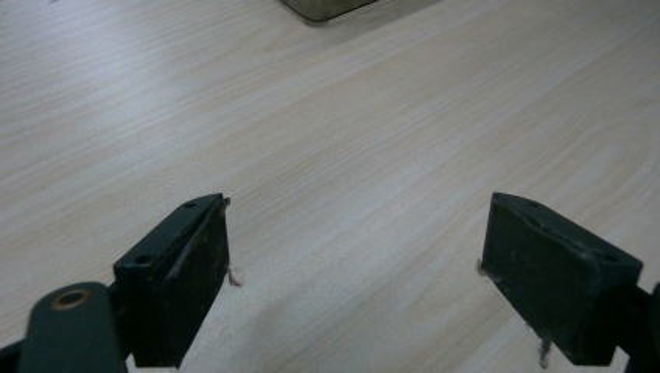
### Which is nearest the camera out of the spot at pixel (217, 137) and the spot at pixel (287, 212)?
Closer: the spot at pixel (287, 212)

### From the camera, how far is the spot at pixel (452, 139)? A rough figure will do.
Looks like 0.18 m.

### dist the spot at pixel (333, 83) to the spot at pixel (52, 257)? A rough figure will do.
Looks like 0.16 m.

### i need the depth for the spot at pixel (351, 266)
A rough figure will do.
Around 0.14 m.

### What's the camera depth reading for the spot at pixel (52, 257)? A rough figure will do.
Roughly 0.13 m.

